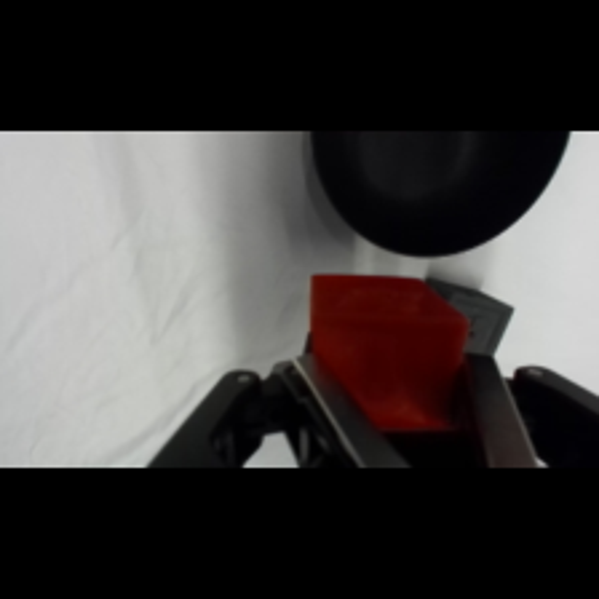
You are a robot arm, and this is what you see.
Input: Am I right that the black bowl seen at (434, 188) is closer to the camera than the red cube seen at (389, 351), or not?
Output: No
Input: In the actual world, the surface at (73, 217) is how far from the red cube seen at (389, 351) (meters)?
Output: Roughly 0.296m
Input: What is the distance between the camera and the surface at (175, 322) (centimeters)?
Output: Roughly 30.7cm
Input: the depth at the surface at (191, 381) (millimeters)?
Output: Roughly 324mm
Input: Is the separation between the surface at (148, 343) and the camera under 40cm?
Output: Yes
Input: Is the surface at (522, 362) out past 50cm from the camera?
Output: No
